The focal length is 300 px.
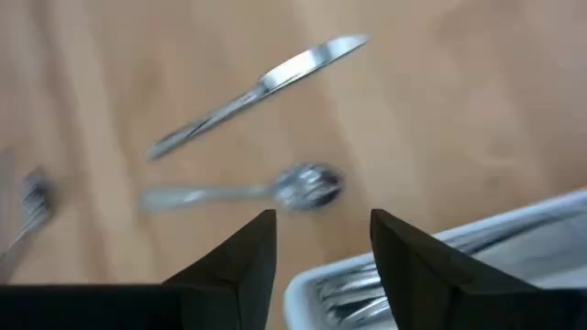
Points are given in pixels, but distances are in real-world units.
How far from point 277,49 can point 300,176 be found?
0.391 ft

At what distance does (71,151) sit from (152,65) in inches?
4.36

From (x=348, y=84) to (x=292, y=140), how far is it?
0.069 m

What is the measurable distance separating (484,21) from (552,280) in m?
0.208

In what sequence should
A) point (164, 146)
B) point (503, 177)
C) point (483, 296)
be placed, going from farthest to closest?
point (164, 146) > point (503, 177) > point (483, 296)

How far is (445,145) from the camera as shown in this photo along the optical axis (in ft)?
0.799

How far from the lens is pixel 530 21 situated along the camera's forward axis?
24.7 cm

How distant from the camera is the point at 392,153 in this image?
0.810ft

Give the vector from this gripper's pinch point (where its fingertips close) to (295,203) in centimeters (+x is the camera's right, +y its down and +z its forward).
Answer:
(-1.0, 1.3, 13.6)

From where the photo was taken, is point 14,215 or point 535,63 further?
point 14,215

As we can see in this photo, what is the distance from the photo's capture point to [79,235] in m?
0.264

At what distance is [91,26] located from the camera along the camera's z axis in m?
0.286

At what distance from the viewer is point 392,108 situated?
0.251m

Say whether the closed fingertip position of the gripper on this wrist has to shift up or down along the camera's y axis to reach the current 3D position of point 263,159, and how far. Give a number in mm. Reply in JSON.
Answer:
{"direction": "up", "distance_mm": 24}

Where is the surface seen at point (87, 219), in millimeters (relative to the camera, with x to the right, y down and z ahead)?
(-188, 48, 265)

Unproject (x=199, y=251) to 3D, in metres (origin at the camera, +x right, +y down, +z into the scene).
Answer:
(-0.082, 0.073, 0.252)

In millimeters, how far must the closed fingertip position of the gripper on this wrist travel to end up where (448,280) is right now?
53

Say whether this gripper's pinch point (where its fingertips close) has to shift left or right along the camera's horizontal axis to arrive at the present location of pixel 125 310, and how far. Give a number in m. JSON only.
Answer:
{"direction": "left", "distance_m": 0.031}

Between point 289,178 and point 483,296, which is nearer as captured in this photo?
point 483,296

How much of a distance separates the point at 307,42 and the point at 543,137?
0.211 m

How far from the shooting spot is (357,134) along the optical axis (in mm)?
251

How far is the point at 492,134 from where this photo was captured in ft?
0.790

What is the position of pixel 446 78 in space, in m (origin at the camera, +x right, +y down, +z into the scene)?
(0.128, -0.075, 0.249)

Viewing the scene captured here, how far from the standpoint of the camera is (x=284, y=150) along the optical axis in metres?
0.255

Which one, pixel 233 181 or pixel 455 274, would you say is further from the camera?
pixel 233 181

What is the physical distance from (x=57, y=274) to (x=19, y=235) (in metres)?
0.052

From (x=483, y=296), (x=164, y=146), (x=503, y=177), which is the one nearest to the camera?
(x=483, y=296)
